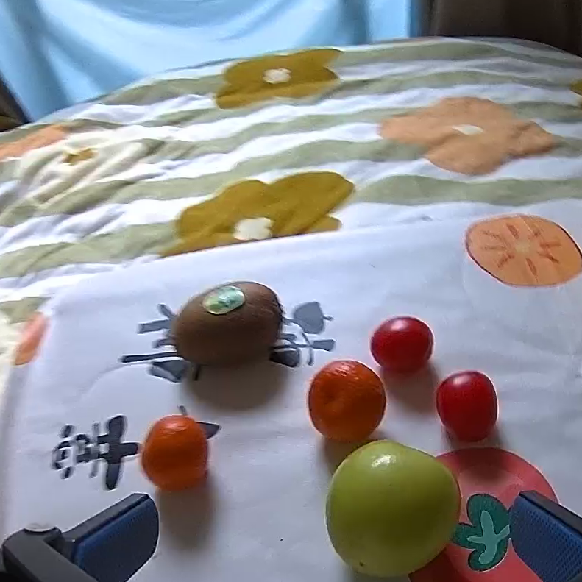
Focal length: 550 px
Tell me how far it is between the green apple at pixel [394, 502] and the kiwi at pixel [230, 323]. Approx. 14.4cm.
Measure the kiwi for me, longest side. Approx. 6.4cm.
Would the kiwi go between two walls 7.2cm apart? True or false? True.
